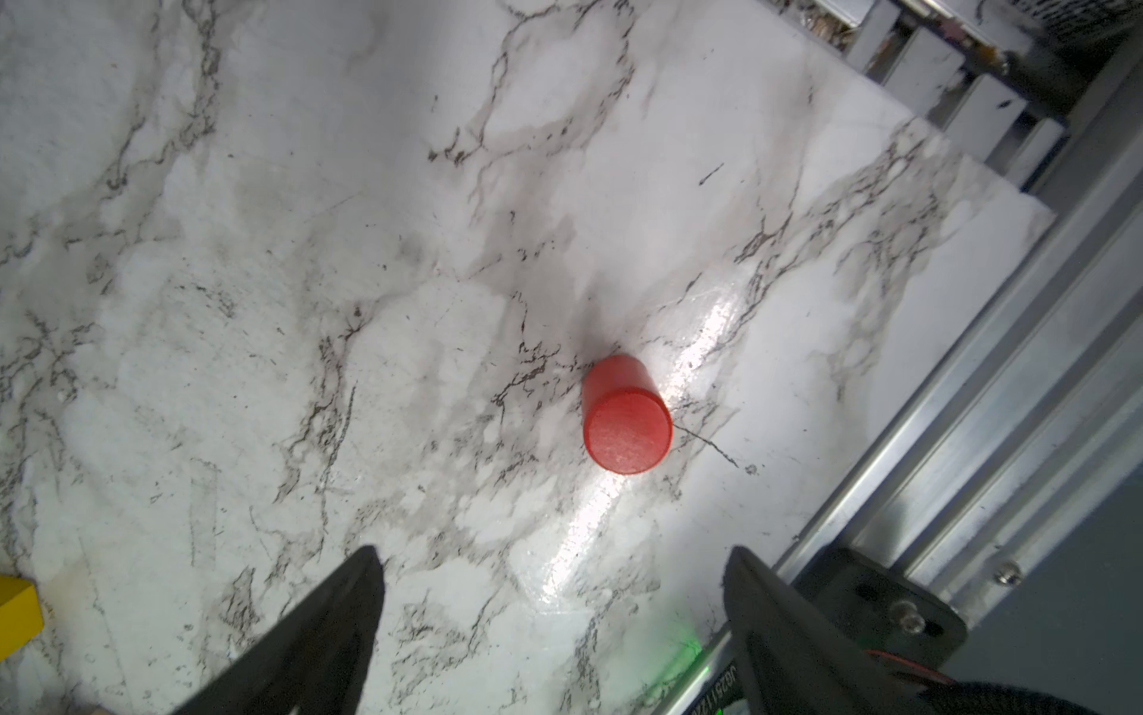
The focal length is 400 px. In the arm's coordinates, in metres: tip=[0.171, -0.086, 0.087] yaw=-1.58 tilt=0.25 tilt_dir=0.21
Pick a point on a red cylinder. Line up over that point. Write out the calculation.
Red cylinder: pixel (625, 426)
Where the gripper would land: (561, 427)
Error right in the picture: about 0.022 m
Error up in the picture: about 0.016 m
Picture right, in the arm's axes = (cos(yaw), sin(yaw)) = (cos(-1.58), sin(-1.58)) = (-0.009, -1.000)
Picture up, in the arm's axes = (-sin(yaw), cos(yaw)) = (1.000, -0.009)
Move = error right * picture right + error up * picture up = 0.022 * (-0.009, -1.000) + 0.016 * (1.000, -0.009) = (0.016, -0.022) m
Target = tip + move = (0.171, -0.086) + (0.016, -0.022) = (0.187, -0.108) m
Distance to move = sqrt(0.016^2 + (-0.022)^2) = 0.027 m
Lined up to begin with (within 0.02 m)? 0.027 >= 0.02, so no
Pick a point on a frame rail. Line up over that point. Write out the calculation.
Frame rail: pixel (990, 371)
Where the gripper would land: (561, 427)
Error right in the picture: about 0.168 m
Error up in the picture: about 0.026 m
Picture right, in the arm's axes = (cos(yaw), sin(yaw)) = (cos(-1.58), sin(-1.58)) = (-0.009, -1.000)
Picture up, in the arm's axes = (-sin(yaw), cos(yaw)) = (1.000, -0.009)
Move = error right * picture right + error up * picture up = 0.168 * (-0.009, -1.000) + 0.026 * (1.000, -0.009) = (0.024, -0.168) m
Target = tip + move = (0.171, -0.086) + (0.024, -0.168) = (0.195, -0.254) m
Distance to move = sqrt(0.024^2 + (-0.168)^2) = 0.170 m
Lined up to begin with (within 0.02 m)? 0.170 >= 0.02, so no
